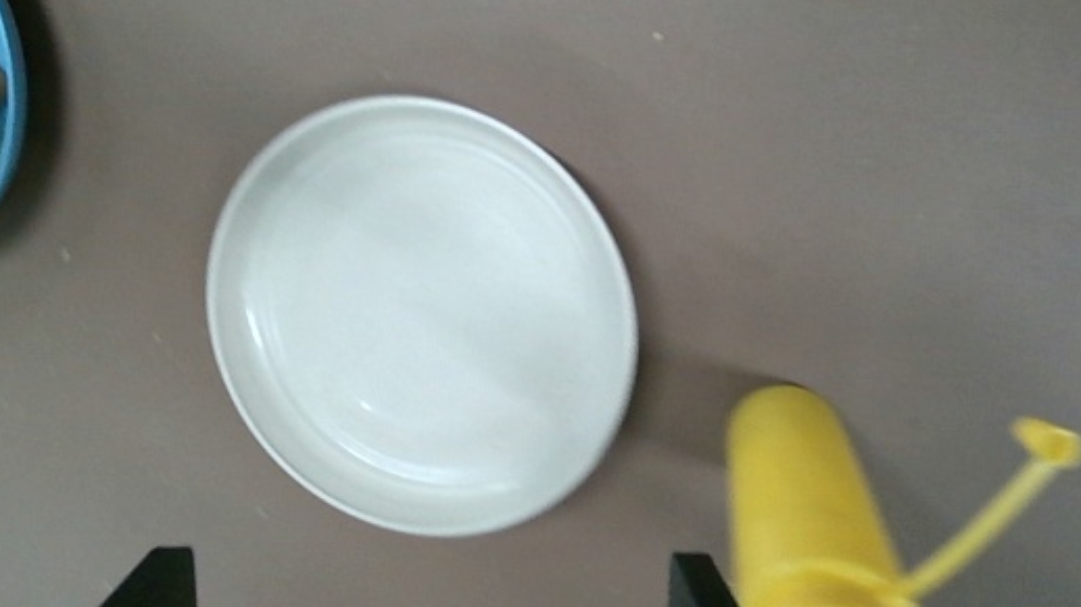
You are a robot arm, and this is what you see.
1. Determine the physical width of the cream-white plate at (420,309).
19.7 centimetres
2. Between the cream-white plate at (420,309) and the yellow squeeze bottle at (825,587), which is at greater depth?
the cream-white plate
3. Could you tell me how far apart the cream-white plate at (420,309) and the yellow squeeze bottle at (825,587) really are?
21.1 centimetres
